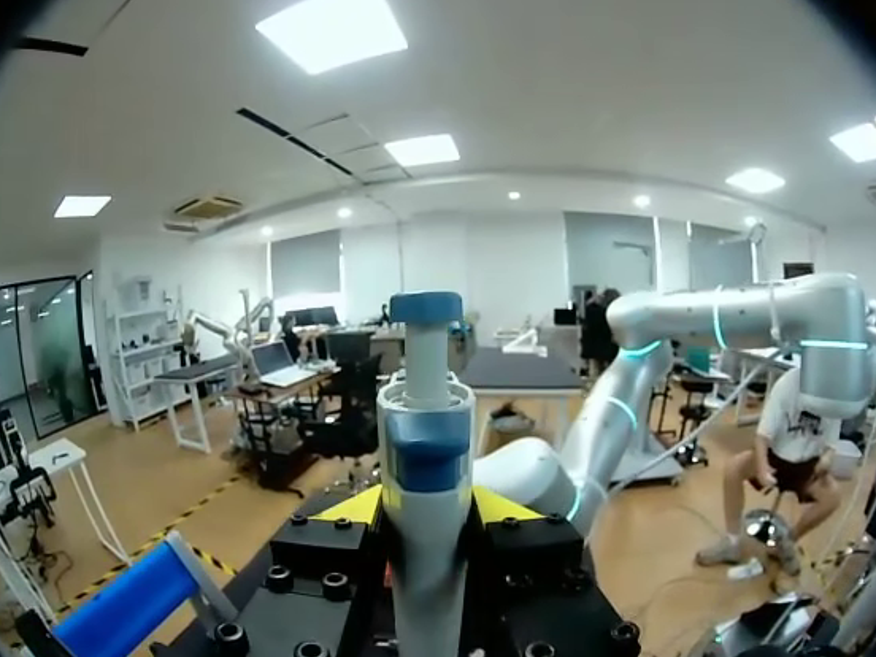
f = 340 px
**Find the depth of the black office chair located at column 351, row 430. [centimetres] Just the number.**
172.8

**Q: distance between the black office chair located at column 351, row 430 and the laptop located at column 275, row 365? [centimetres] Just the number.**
95.4

